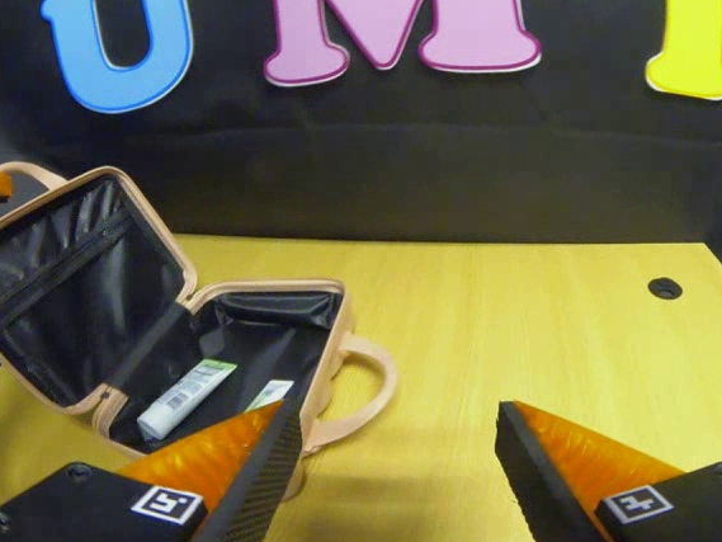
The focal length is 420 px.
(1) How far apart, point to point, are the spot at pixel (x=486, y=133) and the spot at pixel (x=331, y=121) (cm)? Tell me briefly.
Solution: Straight-line distance, the spot at pixel (x=486, y=133) to the spot at pixel (x=331, y=121): 22.0 centimeters.
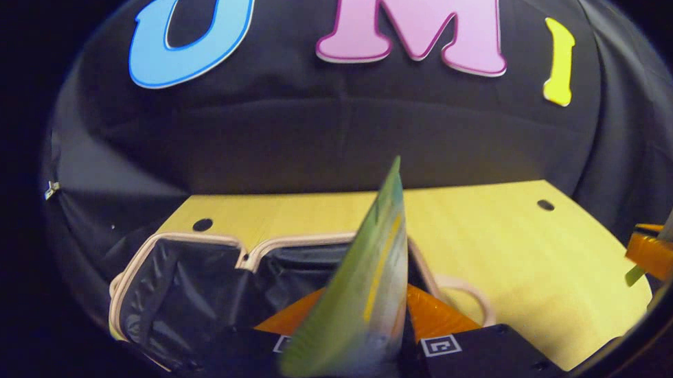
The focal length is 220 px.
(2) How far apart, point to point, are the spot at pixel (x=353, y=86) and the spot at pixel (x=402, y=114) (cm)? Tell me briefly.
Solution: Straight-line distance, the spot at pixel (x=353, y=86) to the spot at pixel (x=402, y=114): 10.7 centimeters.
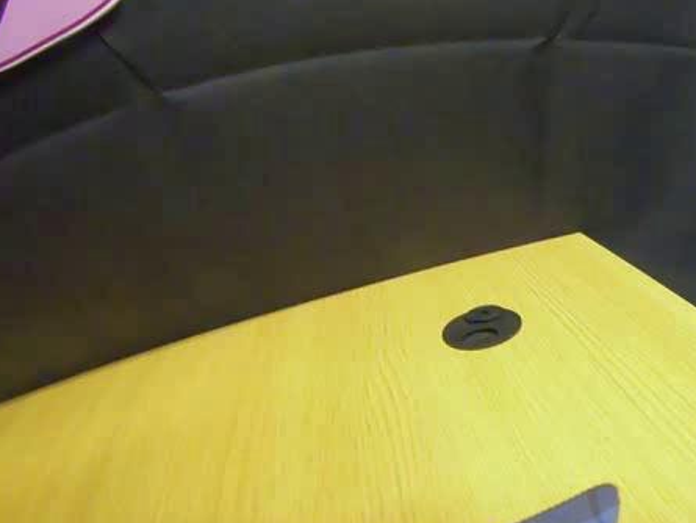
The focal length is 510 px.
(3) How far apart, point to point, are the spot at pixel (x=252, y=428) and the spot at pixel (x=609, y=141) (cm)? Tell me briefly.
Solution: Straight-line distance, the spot at pixel (x=252, y=428) to the spot at pixel (x=609, y=141): 39.7 centimeters.
